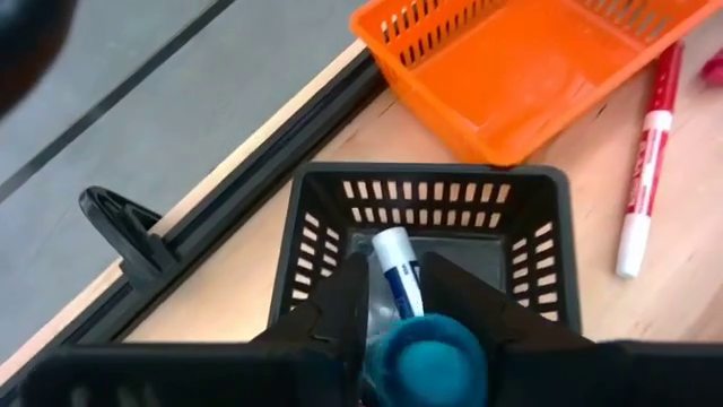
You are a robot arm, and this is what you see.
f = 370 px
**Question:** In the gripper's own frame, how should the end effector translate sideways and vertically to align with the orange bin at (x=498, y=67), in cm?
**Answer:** right by 7; up by 6

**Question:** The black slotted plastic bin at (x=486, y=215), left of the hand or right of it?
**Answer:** right

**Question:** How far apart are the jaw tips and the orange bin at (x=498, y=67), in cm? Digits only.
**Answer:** 17

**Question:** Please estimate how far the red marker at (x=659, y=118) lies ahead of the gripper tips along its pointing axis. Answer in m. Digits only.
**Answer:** 0.10

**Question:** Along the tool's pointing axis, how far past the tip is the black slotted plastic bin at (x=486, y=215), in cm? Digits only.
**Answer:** 6

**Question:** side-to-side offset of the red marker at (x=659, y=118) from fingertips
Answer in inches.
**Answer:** right by 6

